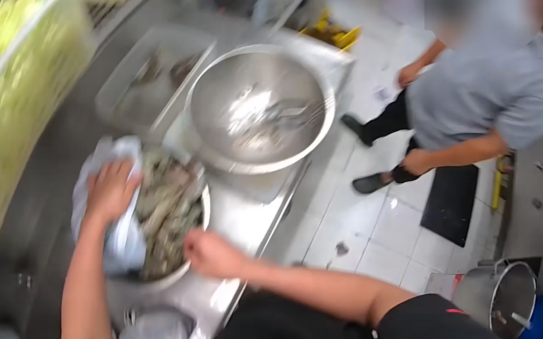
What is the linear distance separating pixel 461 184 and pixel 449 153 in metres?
1.119

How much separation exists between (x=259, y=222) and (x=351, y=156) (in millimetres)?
1084

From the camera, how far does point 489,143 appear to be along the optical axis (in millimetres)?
579

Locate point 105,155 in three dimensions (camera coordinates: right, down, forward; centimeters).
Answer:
(-36.7, -3.6, 53.7)

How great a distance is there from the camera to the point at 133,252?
0.479 metres

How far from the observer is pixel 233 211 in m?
0.705

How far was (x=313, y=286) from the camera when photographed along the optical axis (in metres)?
0.413

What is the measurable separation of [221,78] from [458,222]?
1.713 m

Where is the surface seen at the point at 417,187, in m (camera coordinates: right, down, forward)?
(0.911, 0.102, 1.572)

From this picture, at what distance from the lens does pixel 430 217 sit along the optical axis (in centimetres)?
151.9

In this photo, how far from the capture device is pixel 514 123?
47.4cm

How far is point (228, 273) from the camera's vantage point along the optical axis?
17.41 inches

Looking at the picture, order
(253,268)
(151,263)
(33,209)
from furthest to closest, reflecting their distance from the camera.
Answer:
(33,209), (151,263), (253,268)

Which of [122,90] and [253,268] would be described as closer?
[253,268]

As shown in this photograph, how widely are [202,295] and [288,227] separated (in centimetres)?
87.7

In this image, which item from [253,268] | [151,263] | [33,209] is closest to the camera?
[253,268]

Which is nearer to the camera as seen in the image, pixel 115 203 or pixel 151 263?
pixel 115 203

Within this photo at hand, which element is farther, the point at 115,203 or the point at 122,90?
the point at 122,90

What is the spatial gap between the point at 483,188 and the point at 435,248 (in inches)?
23.85

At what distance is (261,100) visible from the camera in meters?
0.755

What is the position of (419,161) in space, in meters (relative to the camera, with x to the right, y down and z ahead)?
(0.493, -0.030, 0.841)

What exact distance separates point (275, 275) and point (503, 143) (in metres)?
0.646

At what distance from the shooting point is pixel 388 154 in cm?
162.0
